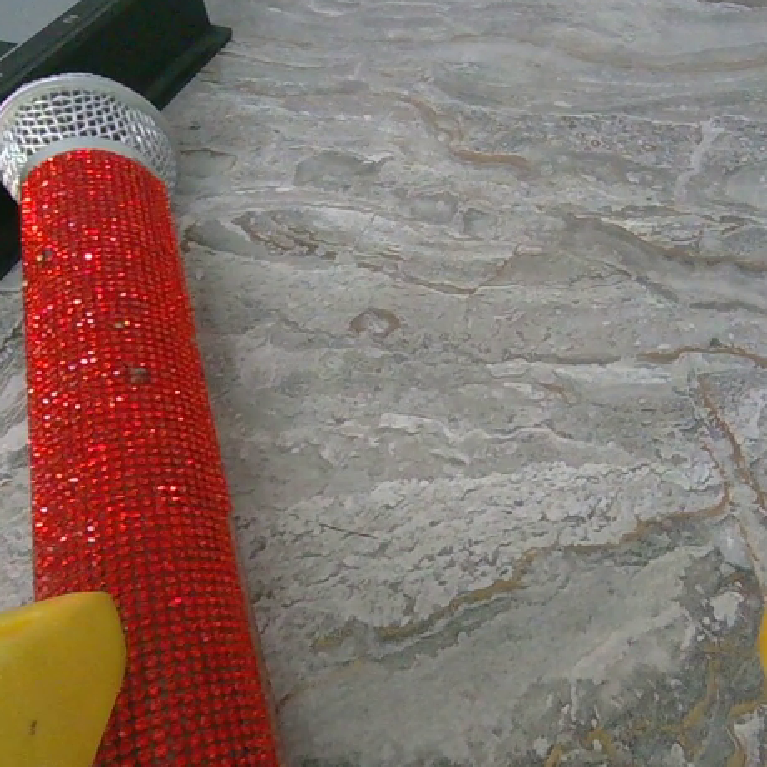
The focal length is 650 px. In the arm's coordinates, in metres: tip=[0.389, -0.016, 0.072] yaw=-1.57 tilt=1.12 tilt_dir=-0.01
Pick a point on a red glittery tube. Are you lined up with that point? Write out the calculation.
Red glittery tube: at (120, 443)
Spot straight below the gripper: (439, 706)
Offset right in the picture ~ -0.066 m
Offset up in the picture ~ 0.043 m
Picture right, in the arm's axes = (cos(yaw), sin(yaw)) = (cos(-1.57), sin(-1.57)) = (0.001, -1.000)
Picture up, in the arm's axes = (-sin(yaw), cos(yaw)) = (1.000, 0.001)
Move = offset right * picture right + offset up * picture up = -0.066 * (0.001, -1.000) + 0.043 * (1.000, 0.001) = (0.043, 0.066) m
Target = tip + move = (0.389, -0.016) + (0.043, 0.066) = (0.432, 0.050) m
Distance to move = sqrt(0.043**2 + 0.066**2) = 0.079 m
Lined up (within 0.02 m)? 0.079 >= 0.02, so no
